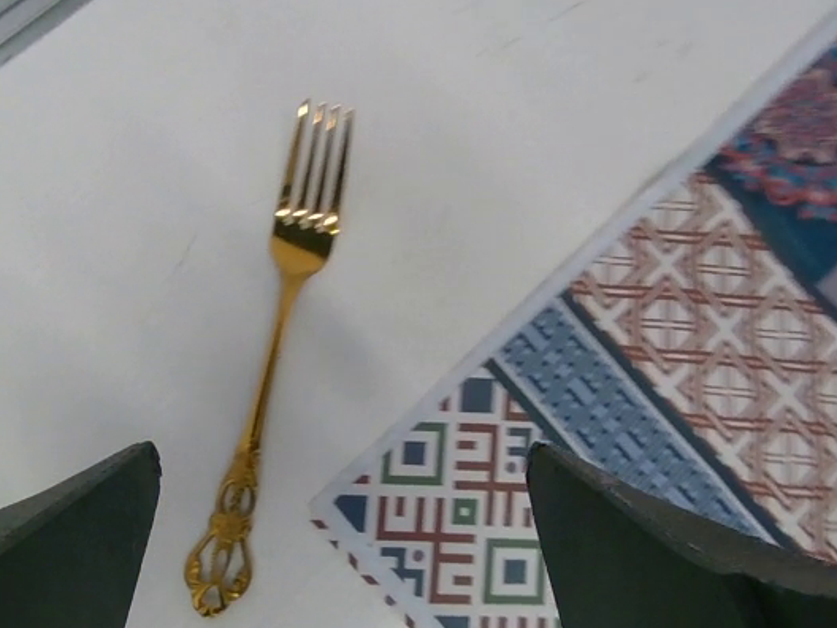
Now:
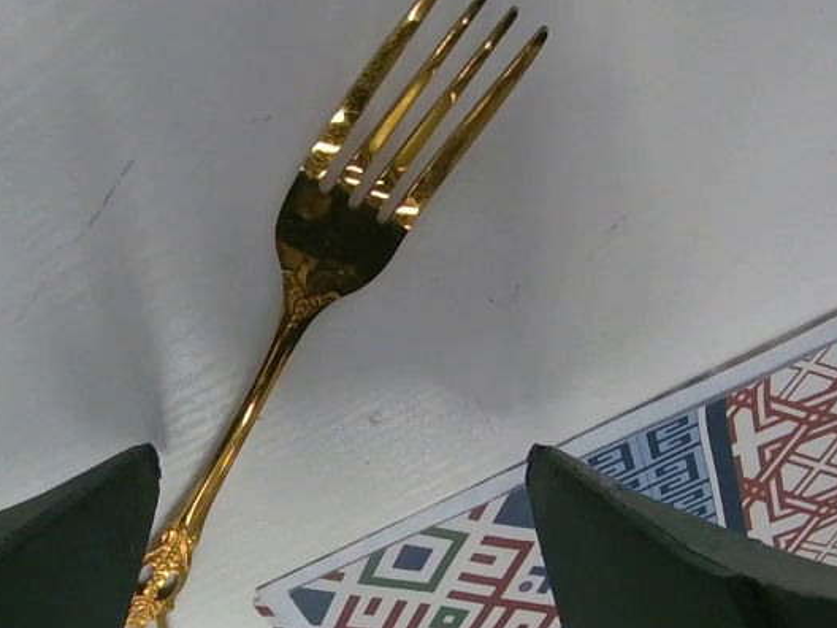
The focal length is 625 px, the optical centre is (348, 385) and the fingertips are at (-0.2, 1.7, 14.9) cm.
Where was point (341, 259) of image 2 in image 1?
[304, 256]
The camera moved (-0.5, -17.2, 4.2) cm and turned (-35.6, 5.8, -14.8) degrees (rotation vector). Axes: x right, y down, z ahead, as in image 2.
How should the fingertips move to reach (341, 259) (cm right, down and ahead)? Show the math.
Match in image 1: (304, 256)
Lens distortion: small
Without the rotation = (304, 256) rotated by (35.6, -5.8, 14.8) degrees = (322, -315)
Disparity in y = -315 - 259 = -574 px
Pixels from centre = -315 - 385 = -700 px
Depth = (focal length · move down - pixels from centre · move ahead) / disparity = (625 · (-17.2) - (-700) · 4.2) / (-574) = (-10750 - (-2940)) / (-574) = -7810 / (-574) = 13.6 cm
Right of the camera = (x - centre x) · depth / focal length = (341 - 348) · 13.6 / 625 = -0.2 cm
Down from the camera = (y - centre y) · depth / focal length = (259 - 385) · 13.6 / 625 = -2.7 cm
From the fingertips = (right, down, depth) - fingertips = (-0.2, -2.7, 13.6) - (-0.2, 1.7, 14.9) = (0.0, -4.4, -1.3) cm
Between the fingers? no
